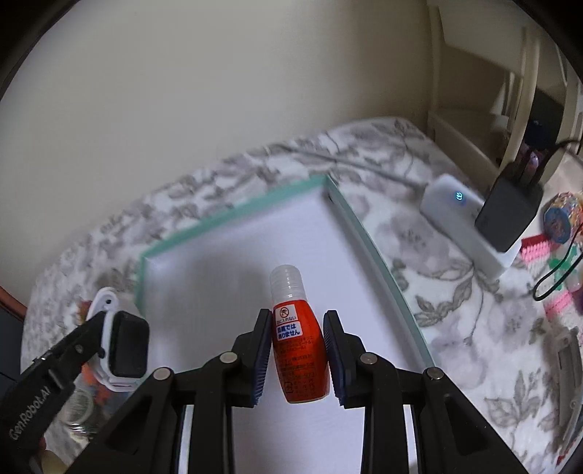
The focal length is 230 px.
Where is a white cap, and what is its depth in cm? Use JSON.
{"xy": [286, 283], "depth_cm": 12.4}
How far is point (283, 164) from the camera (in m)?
0.290
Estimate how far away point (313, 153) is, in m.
0.290
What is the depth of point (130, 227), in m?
0.309
